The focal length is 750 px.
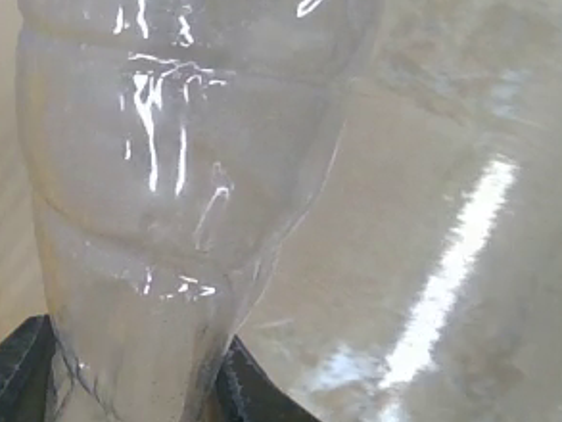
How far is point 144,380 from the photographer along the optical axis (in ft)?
0.34

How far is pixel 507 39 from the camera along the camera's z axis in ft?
1.32

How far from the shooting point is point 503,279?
355mm

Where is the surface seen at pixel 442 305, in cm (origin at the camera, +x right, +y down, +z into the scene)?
(7.2, 4.4, 35.6)

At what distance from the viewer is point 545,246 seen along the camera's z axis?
357 mm

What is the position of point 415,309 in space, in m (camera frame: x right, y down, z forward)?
(0.061, 0.046, 0.358)

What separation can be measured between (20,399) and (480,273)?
284 mm

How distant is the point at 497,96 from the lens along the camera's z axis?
1.279 ft

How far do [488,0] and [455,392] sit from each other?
0.675 ft

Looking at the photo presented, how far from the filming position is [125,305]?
10.4cm

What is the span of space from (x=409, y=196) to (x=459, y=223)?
1.07 inches

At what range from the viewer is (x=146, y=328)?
0.10m

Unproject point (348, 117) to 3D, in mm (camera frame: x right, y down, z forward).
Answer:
(34, -49, 403)

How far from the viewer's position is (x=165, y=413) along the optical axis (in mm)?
106

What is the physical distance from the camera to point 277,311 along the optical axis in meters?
0.37

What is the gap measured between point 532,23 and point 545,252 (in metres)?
0.12
